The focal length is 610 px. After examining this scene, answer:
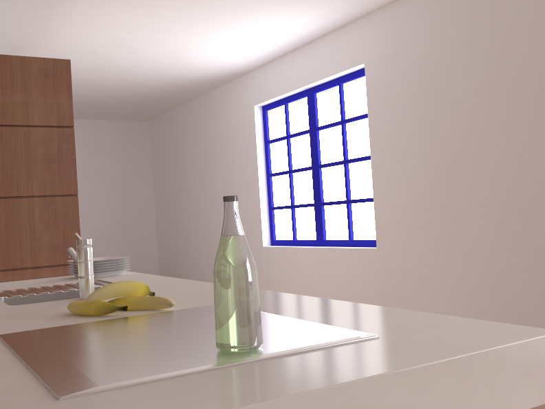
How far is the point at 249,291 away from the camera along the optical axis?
0.89 metres

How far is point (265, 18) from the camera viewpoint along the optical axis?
4.60 m

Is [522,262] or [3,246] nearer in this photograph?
[3,246]

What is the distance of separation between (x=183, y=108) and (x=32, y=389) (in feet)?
23.4

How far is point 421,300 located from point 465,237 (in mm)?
617

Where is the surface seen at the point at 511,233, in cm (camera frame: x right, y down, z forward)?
(142, 17, 368)

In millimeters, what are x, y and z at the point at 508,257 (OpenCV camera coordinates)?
(1418, 319, 3698)

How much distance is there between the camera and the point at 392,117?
450 cm

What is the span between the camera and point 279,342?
0.94 m

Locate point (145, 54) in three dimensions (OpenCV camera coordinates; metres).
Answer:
(-1.11, -1.32, 5.33)

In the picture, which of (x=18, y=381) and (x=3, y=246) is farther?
(x=3, y=246)

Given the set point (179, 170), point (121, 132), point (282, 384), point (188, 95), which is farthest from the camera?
point (121, 132)

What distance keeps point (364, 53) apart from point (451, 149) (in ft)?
3.80

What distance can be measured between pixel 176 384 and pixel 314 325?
14.7 inches

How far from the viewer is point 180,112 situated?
7.80m

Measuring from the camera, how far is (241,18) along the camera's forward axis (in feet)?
15.0

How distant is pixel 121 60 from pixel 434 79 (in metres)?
2.81

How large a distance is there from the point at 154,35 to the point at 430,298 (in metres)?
2.90

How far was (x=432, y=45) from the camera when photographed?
4137mm

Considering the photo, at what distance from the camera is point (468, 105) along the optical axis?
12.8 feet

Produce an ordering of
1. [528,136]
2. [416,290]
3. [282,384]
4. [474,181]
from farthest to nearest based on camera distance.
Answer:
[416,290], [474,181], [528,136], [282,384]

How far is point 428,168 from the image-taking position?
421 cm

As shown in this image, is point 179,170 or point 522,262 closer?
point 522,262
